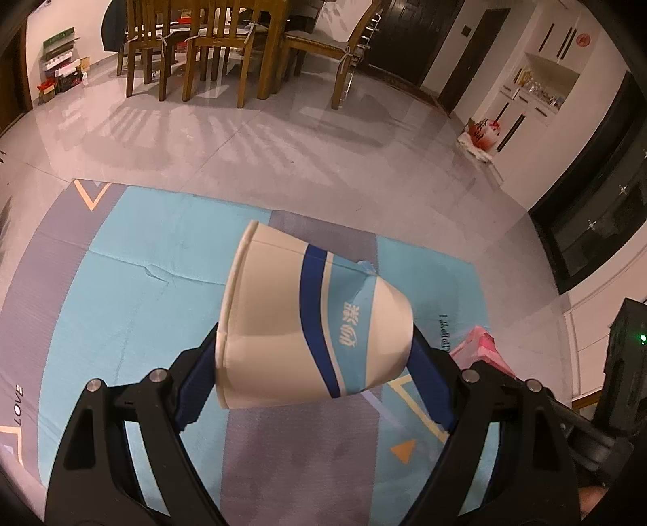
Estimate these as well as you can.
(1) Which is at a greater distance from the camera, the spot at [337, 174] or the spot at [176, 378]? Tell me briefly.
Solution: Farther: the spot at [337, 174]
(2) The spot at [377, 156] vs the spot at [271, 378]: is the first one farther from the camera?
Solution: yes
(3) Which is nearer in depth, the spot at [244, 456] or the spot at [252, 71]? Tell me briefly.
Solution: That would be the spot at [244, 456].
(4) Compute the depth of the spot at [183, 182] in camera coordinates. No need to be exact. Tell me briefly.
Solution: Approximately 738mm.
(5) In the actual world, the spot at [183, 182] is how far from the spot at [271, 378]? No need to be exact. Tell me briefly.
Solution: Looks like 846mm.
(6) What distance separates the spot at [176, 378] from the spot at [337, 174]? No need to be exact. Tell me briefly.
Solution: approx 995mm
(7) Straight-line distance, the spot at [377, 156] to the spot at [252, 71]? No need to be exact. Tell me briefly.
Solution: About 1208mm.
